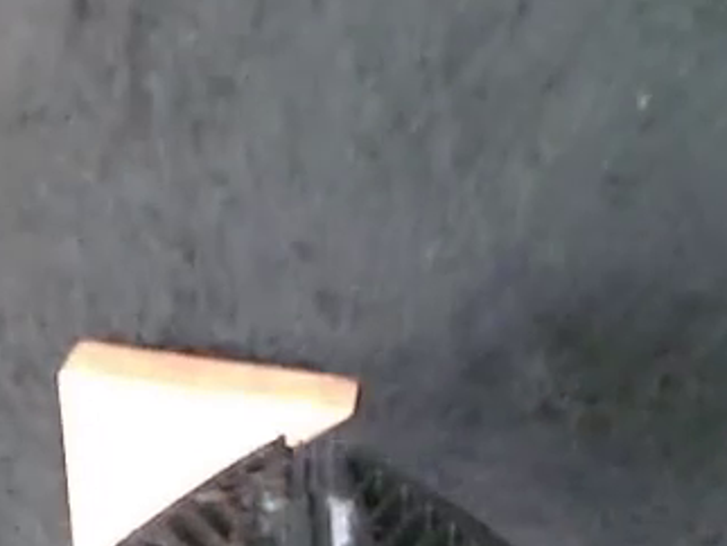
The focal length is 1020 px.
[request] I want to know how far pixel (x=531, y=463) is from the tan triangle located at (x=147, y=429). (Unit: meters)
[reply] 0.049m.
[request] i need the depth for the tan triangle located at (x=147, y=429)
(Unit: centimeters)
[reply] 12.6cm.
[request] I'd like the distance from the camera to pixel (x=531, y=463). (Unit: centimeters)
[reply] 13.0cm.
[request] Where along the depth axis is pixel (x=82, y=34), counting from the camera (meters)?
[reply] 0.109m.
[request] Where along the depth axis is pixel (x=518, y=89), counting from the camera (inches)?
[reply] 4.3in.
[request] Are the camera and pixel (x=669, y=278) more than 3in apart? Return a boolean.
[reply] True
